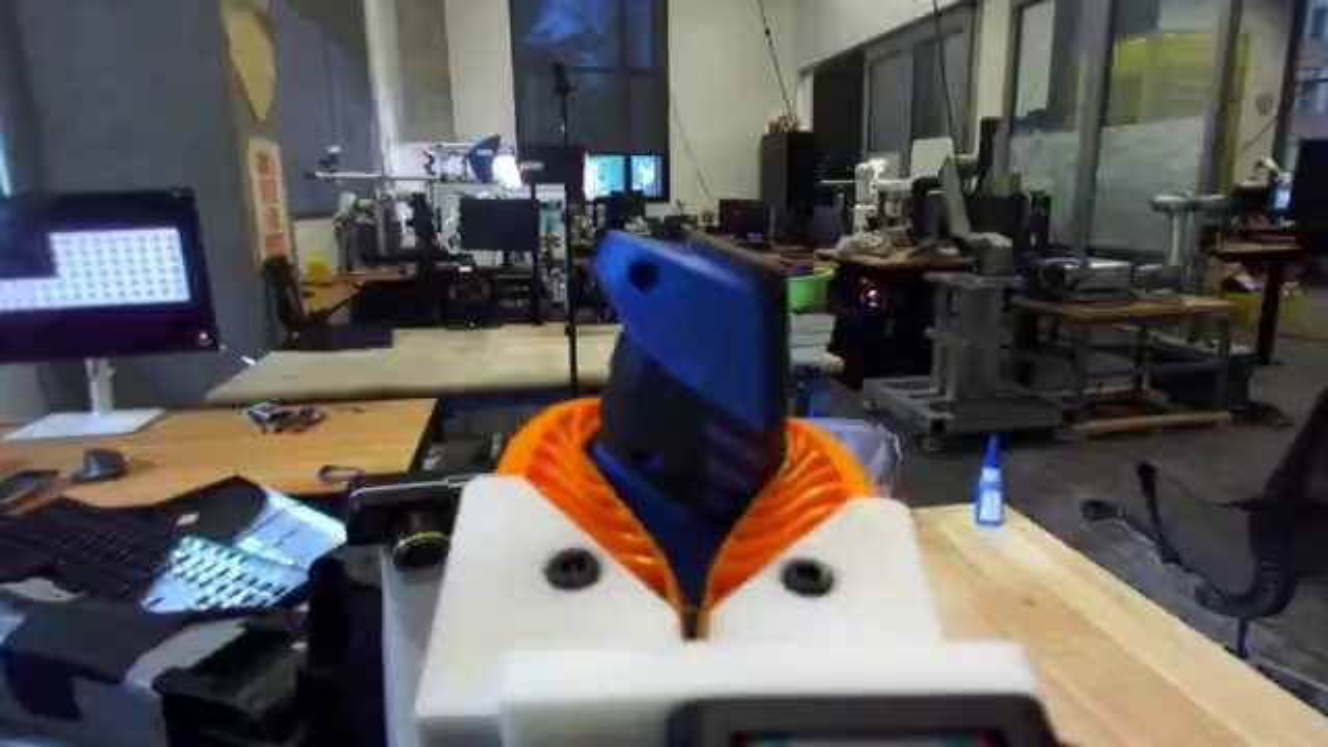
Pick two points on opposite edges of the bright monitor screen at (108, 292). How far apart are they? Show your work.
Real span ≈ 34.6 cm
Opposite edges: (105, 191), (110, 353)
Span in pixels = √((110 - 105)² + (353 - 191)²) = 162 px
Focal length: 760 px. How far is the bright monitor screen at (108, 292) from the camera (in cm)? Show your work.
Depth = focal length · real span / span in pixels = 760 · 34.6 / 162 = 162.3 cm
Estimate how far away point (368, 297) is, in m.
4.010
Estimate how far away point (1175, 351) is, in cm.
426.5
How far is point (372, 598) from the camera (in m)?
0.293
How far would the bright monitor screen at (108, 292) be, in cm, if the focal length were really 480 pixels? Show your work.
Depth = focal length · real span / span in pixels = 480 · 34.6 / 162 = 102.5 cm
